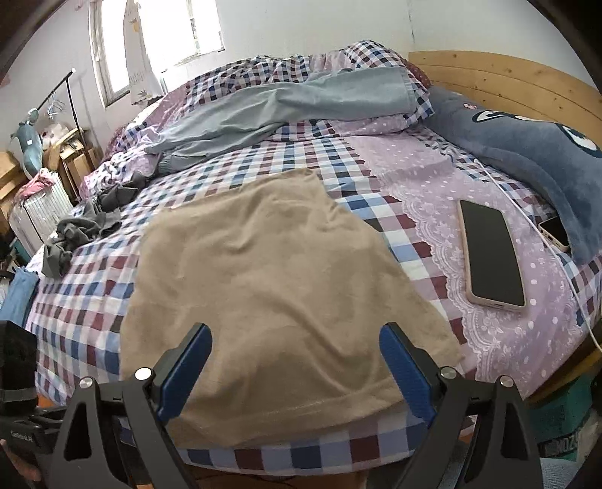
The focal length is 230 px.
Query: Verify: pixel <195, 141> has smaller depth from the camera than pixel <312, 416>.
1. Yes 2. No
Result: 2.
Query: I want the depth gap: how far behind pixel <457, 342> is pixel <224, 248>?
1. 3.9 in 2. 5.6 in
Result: 1.
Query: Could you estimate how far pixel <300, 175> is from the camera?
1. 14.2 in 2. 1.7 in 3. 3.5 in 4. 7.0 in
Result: 1.
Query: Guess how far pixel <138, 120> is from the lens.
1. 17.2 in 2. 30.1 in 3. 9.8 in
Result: 2.
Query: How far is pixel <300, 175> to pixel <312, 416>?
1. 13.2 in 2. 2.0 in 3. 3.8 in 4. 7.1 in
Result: 1.
